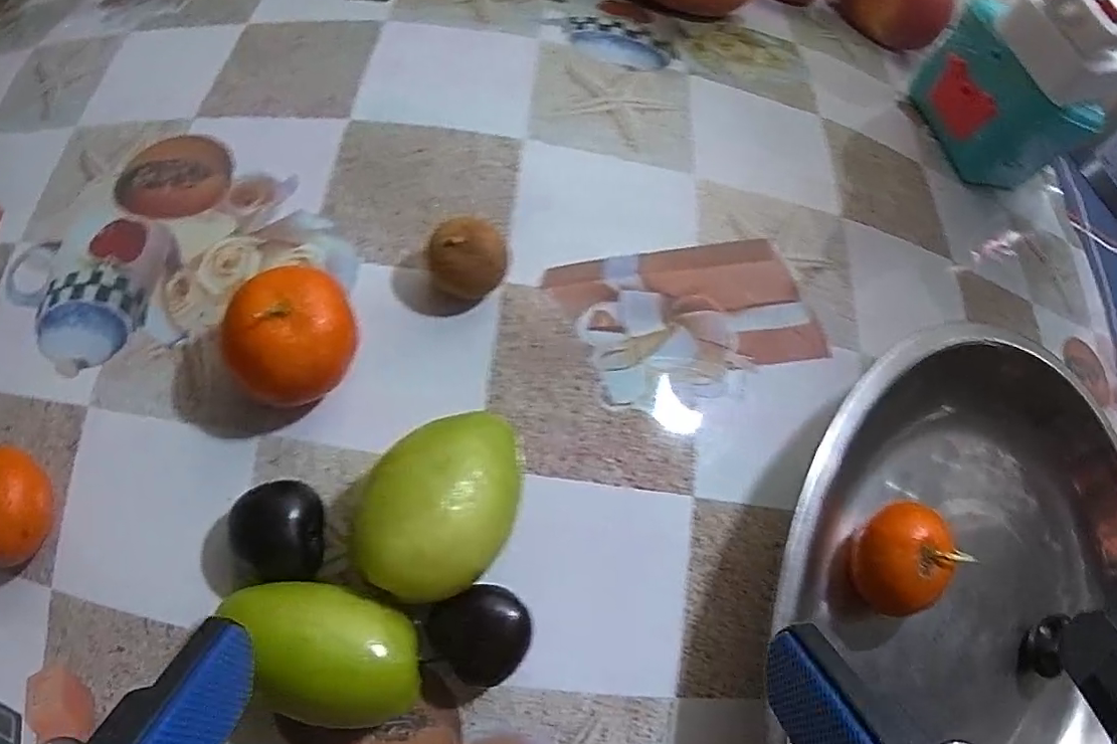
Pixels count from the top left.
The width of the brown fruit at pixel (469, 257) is 2.5 centimetres.
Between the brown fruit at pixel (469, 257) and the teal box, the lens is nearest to the brown fruit.
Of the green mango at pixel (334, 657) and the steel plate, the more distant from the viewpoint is the steel plate.
